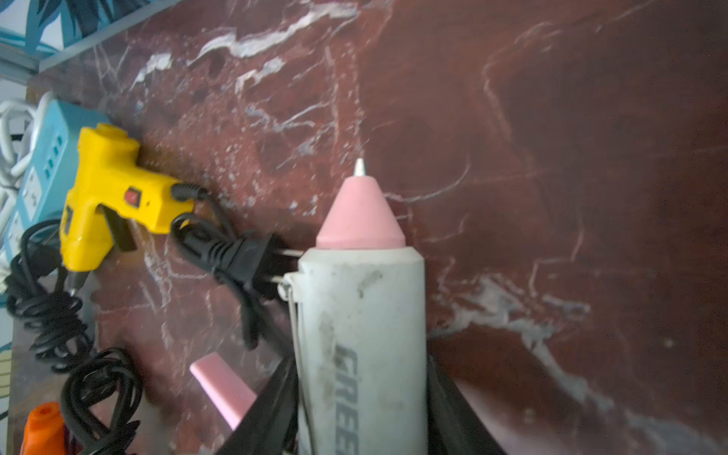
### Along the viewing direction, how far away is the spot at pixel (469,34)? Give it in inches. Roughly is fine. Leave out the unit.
4

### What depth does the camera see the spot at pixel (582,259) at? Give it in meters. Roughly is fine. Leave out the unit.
0.09

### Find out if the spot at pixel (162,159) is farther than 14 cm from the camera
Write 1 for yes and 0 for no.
1

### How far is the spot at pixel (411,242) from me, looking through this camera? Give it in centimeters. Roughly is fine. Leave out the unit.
11

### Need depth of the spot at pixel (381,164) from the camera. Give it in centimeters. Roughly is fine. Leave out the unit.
12

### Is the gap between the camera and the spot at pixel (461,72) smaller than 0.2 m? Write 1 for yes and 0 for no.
1

